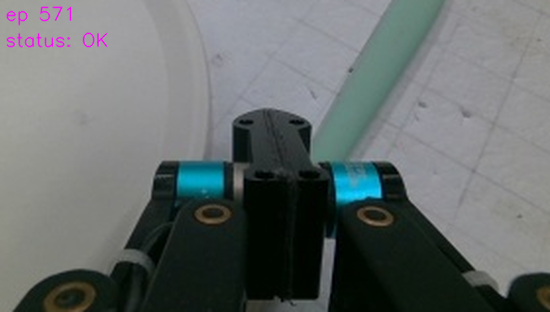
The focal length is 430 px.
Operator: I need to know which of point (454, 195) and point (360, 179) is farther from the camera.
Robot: point (454, 195)
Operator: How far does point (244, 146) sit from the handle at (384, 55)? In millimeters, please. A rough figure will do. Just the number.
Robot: 70
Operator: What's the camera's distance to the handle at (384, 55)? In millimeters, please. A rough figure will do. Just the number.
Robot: 143
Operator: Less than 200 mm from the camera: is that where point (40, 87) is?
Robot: yes
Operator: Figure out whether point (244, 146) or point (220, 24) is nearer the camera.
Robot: point (244, 146)
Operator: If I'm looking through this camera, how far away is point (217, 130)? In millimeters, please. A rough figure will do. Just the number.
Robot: 128
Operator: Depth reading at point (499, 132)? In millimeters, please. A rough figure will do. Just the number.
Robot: 142
